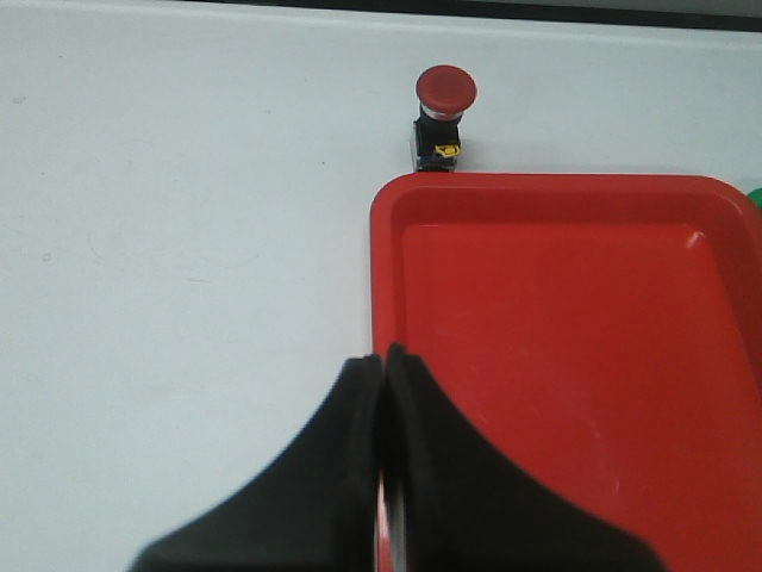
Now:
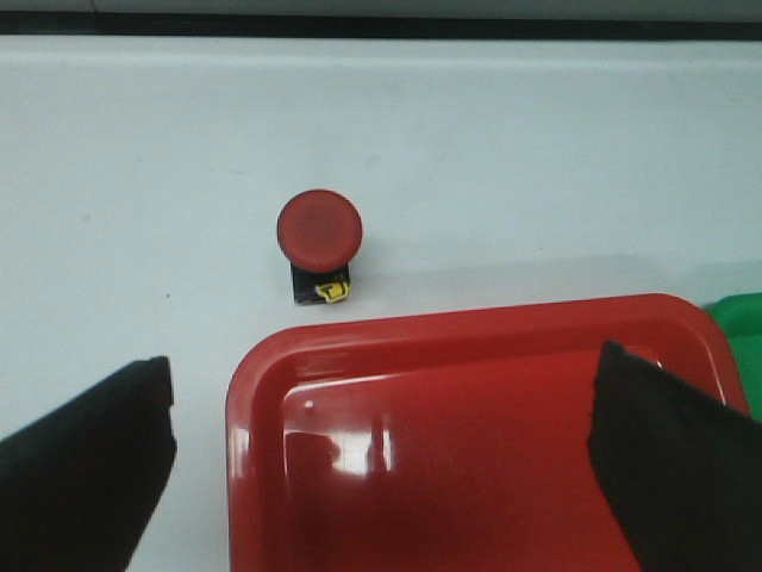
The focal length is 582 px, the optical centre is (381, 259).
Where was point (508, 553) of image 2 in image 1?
[580, 359]
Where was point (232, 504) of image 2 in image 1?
[373, 272]
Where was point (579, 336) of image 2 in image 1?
[638, 206]
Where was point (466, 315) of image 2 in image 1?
[548, 177]
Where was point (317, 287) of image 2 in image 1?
[436, 147]
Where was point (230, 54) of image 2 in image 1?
[371, 20]
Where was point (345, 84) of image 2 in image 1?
[455, 42]
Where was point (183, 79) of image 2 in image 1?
[338, 33]
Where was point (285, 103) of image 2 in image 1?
[410, 51]
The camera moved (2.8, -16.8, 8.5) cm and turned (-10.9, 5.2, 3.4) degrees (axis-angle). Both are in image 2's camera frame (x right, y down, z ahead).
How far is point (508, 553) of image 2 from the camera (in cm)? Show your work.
Same point in image 1: (580, 359)
Lens distortion: small
With the camera's turn undone = (580, 359) rotated by (10.9, -5.2, -3.4) degrees = (523, 236)
Shift in y = 236 - 553 = -317 px
Pixels from centre = 236 - 259 = -23 px
Depth = (focal length · move down - pixels from centre · move ahead) / shift = (582 · (-16.8) - (-23) · 8.5) / (-317) = (-9777.6 - (-195.5)) / (-317) = -9582.1 / (-317) = 30.2 cm
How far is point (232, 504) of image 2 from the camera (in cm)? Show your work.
Same point in image 1: (373, 272)
Lens distortion: small
With the camera's turn undone = (373, 272) rotated by (10.9, -5.2, -3.4) degrees = (317, 162)
Shift in y = 162 - 504 = -342 px
Pixels from centre = 162 - 259 = -97 px
Depth = (focal length · move down - pixels from centre · move ahead) / shift = (582 · (-16.8) - (-97) · 8.5) / (-342) = (-9777.6 - (-824.5)) / (-342) = -8953.1 / (-342) = 26.2 cm
